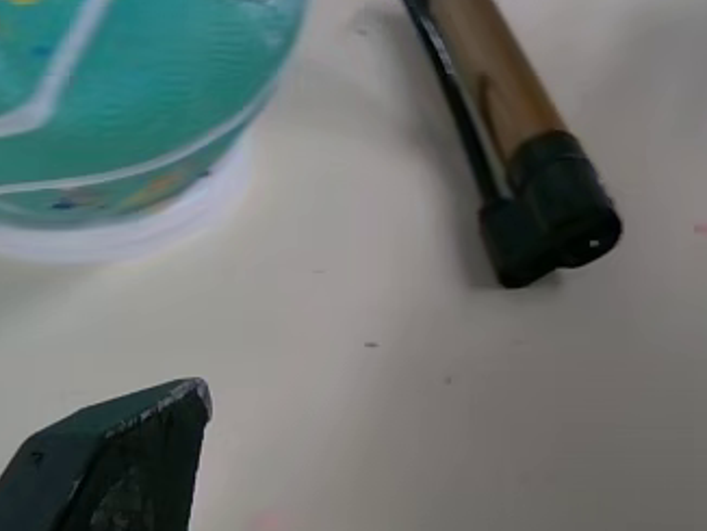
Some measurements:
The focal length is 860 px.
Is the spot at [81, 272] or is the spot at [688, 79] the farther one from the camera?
spot at [688, 79]
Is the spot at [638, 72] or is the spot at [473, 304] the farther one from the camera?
spot at [638, 72]
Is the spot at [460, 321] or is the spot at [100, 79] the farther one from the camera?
spot at [460, 321]
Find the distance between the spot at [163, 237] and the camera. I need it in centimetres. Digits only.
28.1
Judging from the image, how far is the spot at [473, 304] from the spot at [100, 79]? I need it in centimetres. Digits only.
12.5
